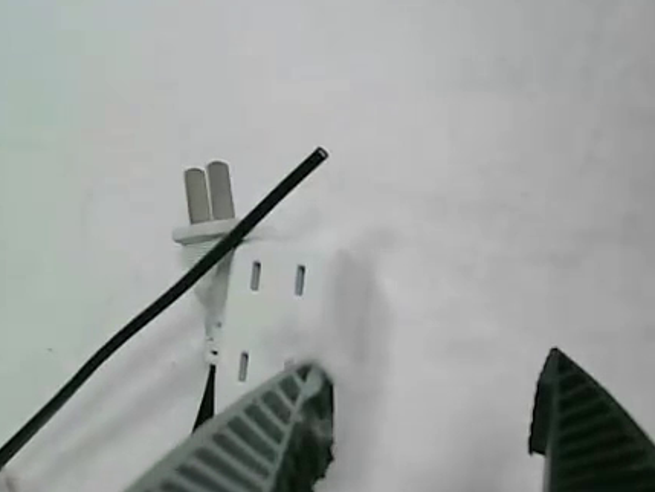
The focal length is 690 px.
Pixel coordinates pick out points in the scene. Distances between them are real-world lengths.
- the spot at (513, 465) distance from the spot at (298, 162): 8.3 cm
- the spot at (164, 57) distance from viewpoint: 18.2 cm
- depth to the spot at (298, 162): 16.6 cm
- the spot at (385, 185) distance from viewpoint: 15.8 cm
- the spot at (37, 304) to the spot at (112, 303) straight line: 2.4 cm
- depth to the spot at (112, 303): 18.3 cm
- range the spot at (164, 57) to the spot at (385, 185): 6.9 cm
